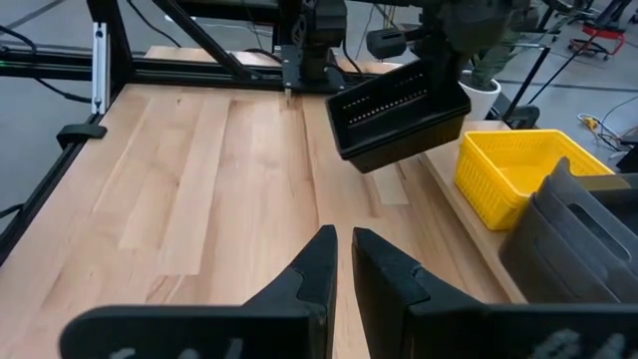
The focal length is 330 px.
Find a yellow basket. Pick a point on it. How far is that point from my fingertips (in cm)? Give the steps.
Where the fingertips would meet: pixel (348, 236), depth ≈ 10.9 cm
Yellow basket: pixel (508, 159), depth ≈ 43.8 cm
Forward = object depth - fingertip depth = 43.8 - 10.9 = 32.9 cm
Right of the fingertips ≈ 25.0 cm
Down from the fingertips ≈ -4.9 cm
Total distance = sqrt(forward^2 + right^2 + down^2) = sqrt(32.9^2 + 25.0^2 + (-4.9)^2) = 41.6 cm
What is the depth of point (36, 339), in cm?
28.1
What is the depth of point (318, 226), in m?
0.415
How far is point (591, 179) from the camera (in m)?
0.317
